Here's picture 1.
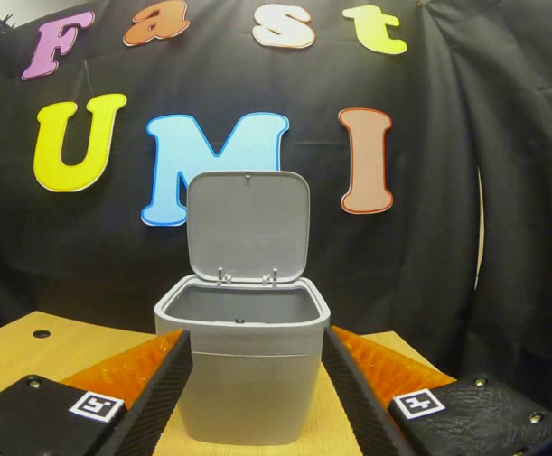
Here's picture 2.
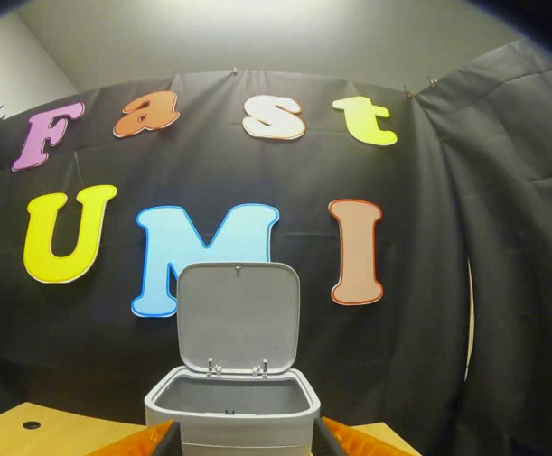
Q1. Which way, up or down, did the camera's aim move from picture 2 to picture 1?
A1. down

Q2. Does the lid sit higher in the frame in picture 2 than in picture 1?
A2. no

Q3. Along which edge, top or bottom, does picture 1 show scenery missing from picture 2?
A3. bottom

